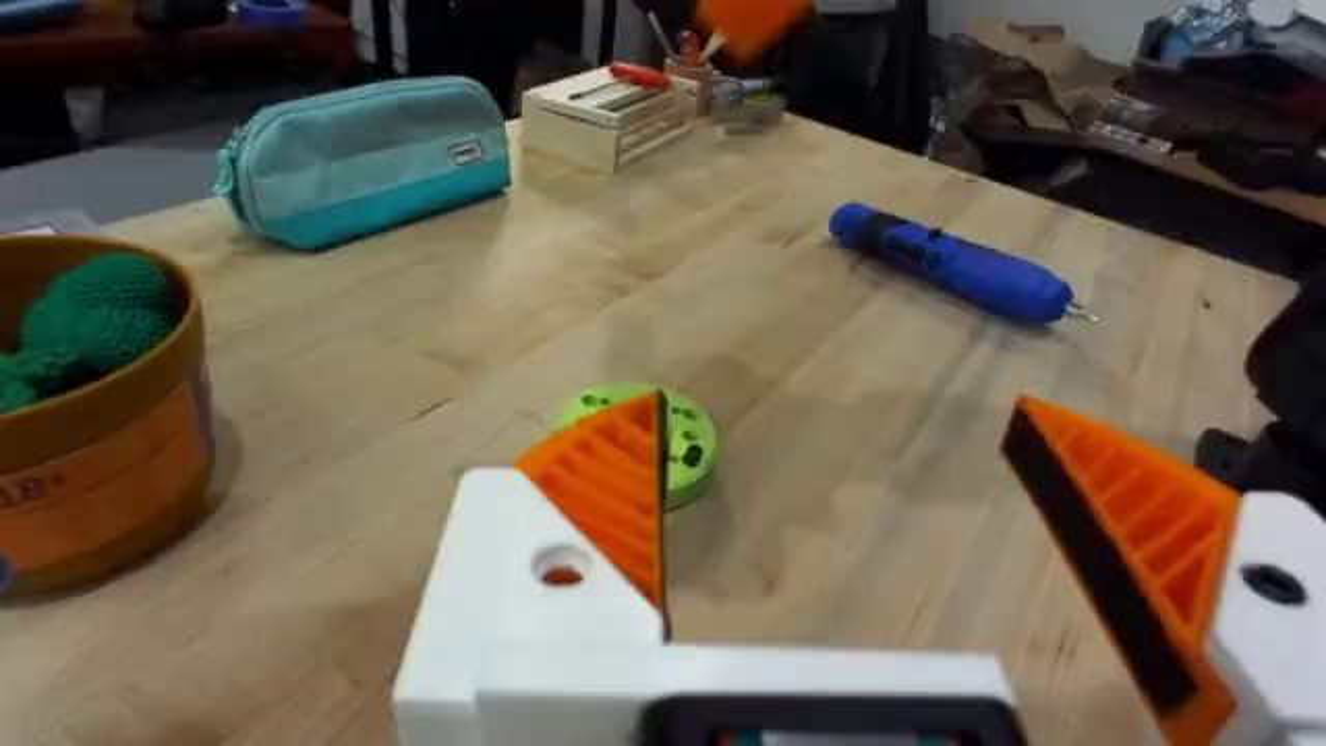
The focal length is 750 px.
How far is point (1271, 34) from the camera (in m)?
1.363
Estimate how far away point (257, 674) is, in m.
0.284
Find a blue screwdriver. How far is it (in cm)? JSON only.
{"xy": [954, 264], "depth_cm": 62.2}
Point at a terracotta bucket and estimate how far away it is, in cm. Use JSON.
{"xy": [94, 467], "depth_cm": 26.2}
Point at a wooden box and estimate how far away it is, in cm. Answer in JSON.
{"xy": [606, 112], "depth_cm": 73.6}
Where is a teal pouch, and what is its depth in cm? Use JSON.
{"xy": [363, 154], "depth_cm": 55.2}
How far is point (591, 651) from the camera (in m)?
0.090
